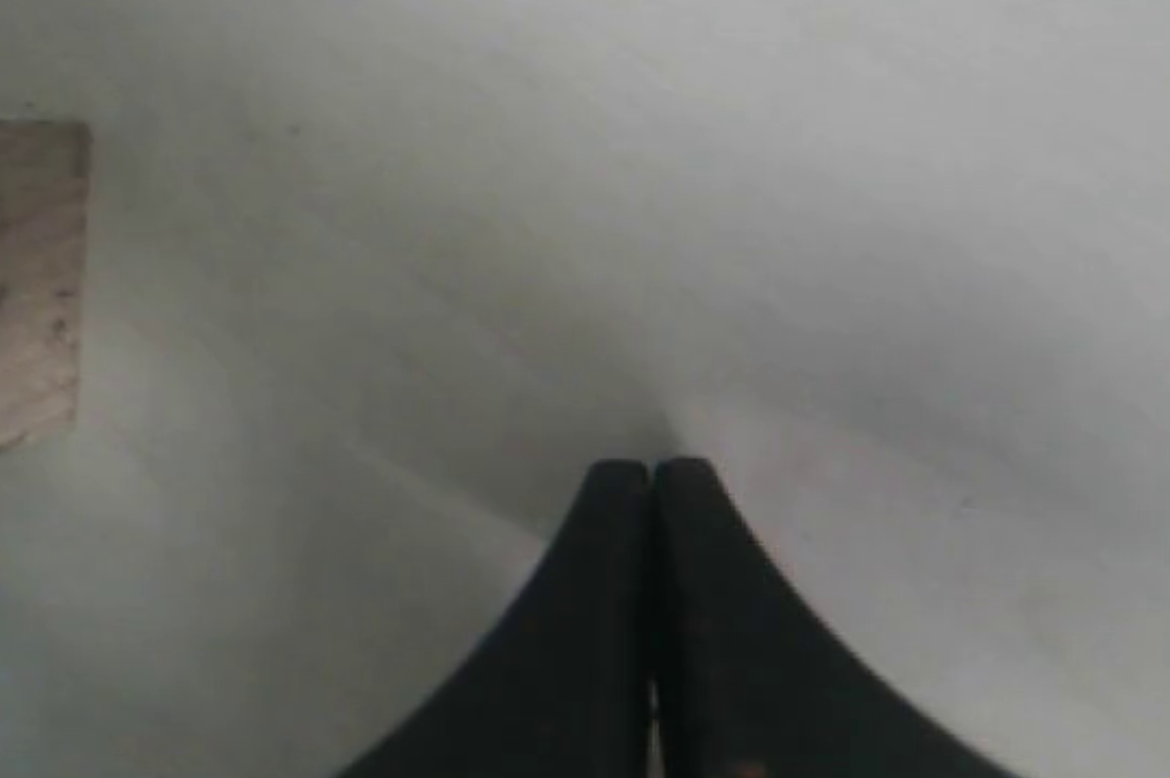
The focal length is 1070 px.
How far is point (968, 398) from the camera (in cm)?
11.7
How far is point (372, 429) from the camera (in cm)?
15.1
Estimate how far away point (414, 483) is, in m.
0.15
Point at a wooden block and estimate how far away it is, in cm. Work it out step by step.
Position in the image: (16, 174)
Edge pixels: (17, 122), (17, 442)
Size in pixels = 442 - 122 = 320 px
Physical size: about 4.9 cm
Distance from the camera = focal length * physical size / size in pixels = 1070 * 4.9 / 320 = 16.4 cm
